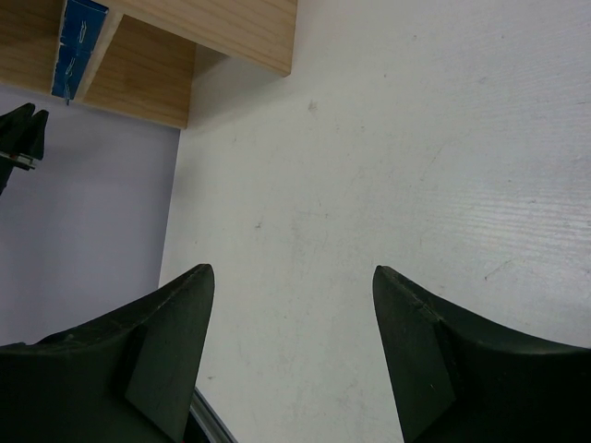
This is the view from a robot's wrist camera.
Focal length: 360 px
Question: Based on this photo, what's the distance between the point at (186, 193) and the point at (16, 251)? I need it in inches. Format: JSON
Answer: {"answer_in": 13.4}

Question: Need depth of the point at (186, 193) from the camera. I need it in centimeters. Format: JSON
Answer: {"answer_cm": 73.7}

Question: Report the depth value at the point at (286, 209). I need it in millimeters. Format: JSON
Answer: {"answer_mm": 447}

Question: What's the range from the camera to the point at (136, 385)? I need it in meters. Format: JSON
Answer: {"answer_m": 0.080}

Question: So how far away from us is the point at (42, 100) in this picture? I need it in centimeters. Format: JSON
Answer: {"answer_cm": 68.9}

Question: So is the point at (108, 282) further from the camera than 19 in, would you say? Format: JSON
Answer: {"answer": true}

